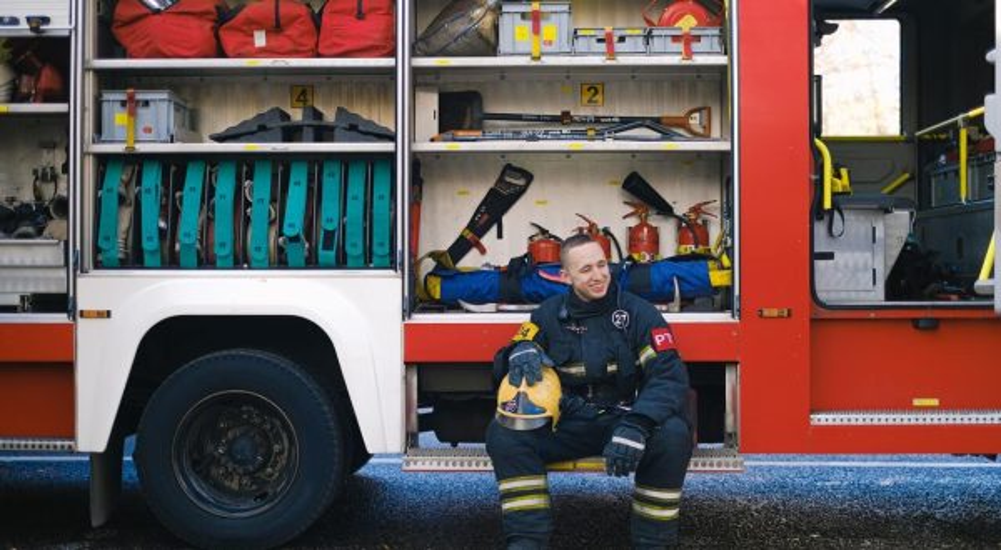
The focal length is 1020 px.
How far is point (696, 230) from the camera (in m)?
5.391
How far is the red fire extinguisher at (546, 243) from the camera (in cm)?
528.9
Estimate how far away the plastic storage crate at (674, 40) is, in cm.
482.8
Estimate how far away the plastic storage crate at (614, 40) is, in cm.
486.3
